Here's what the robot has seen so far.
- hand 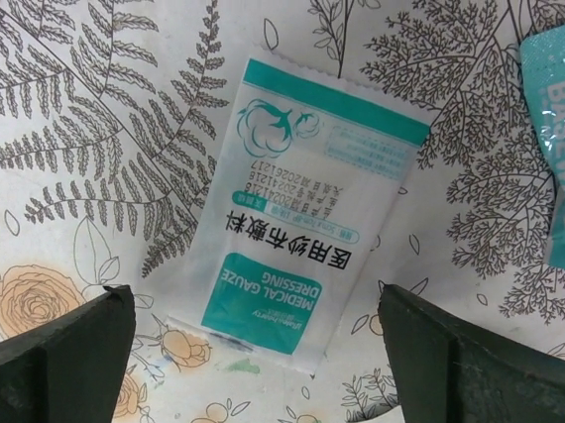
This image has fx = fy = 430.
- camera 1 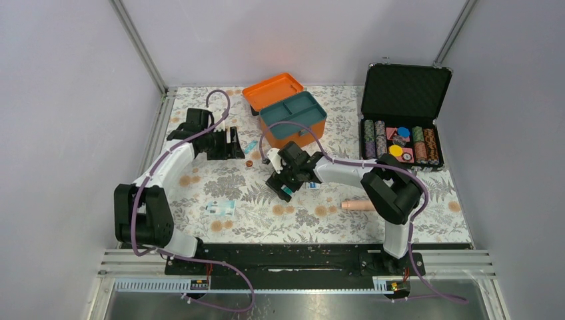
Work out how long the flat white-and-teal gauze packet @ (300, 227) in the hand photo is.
about 10.2 cm
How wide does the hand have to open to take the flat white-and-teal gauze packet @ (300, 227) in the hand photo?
about 5.9 cm
